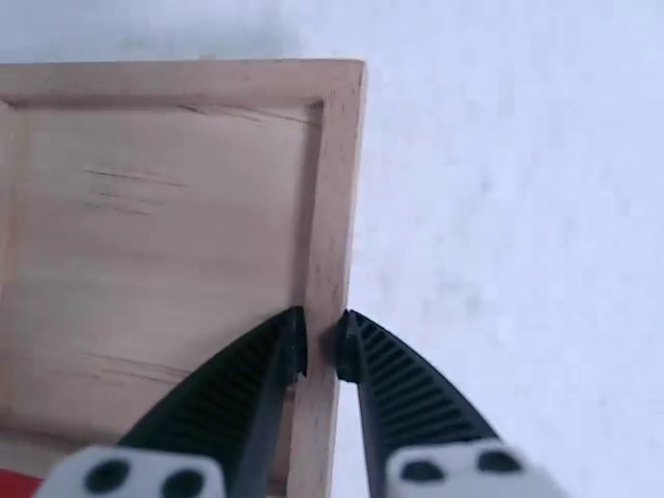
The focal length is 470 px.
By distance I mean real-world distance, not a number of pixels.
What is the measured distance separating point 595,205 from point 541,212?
20mm

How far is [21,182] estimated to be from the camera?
0.144 metres

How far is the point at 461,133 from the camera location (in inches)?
6.60

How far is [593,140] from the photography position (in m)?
0.171

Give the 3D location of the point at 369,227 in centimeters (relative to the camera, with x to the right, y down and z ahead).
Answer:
(1.0, -0.8, 17.4)

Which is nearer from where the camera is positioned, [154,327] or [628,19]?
[154,327]

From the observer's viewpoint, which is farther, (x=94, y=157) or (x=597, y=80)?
(x=597, y=80)

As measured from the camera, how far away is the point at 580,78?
16.5 centimetres

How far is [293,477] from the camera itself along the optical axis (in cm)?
13.0

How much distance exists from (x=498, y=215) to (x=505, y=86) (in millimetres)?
46

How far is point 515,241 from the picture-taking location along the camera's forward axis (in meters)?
0.178

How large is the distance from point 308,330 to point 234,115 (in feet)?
0.211

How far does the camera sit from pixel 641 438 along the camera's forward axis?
20.1 centimetres

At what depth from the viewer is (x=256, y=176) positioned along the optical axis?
13.4 centimetres

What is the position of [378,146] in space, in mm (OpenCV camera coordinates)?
(13, -37, 167)

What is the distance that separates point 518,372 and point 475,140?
95 millimetres

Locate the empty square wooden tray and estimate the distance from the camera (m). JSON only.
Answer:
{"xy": [157, 208], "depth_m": 0.138}

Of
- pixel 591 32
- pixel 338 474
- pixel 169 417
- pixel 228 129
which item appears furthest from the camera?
pixel 338 474
